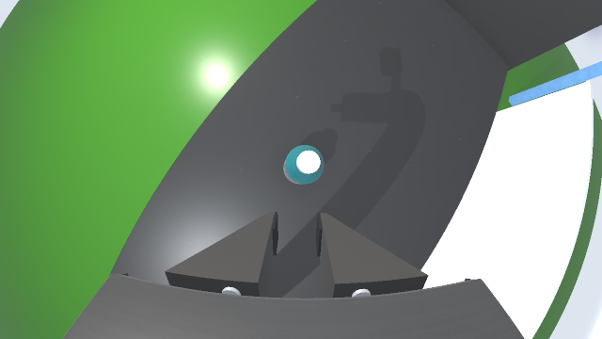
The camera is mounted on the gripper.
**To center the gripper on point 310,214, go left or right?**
Right, that's it.

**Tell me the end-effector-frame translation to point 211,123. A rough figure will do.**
It needs 16 cm left, 0 cm up and 33 cm forward.

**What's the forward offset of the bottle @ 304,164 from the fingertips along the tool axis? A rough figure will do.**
Estimated 20 cm.

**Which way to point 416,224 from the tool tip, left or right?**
I'm going with right.

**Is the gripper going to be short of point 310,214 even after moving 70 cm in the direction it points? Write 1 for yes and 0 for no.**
0

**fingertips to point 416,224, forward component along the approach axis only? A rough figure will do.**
I'd say 29 cm.

